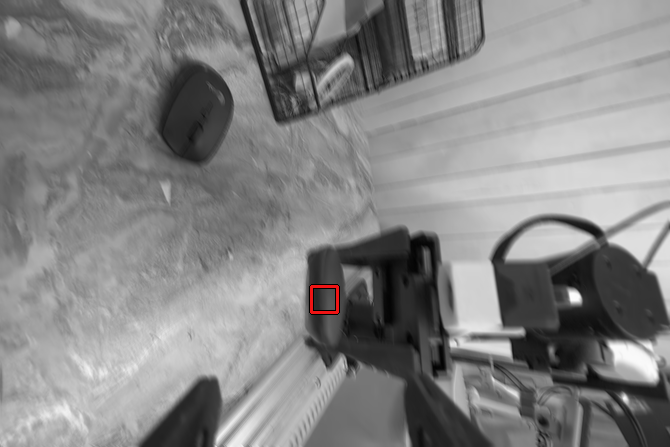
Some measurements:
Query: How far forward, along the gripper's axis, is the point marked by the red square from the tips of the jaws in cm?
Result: 5.7 centimetres
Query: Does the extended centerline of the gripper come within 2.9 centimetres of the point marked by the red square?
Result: yes
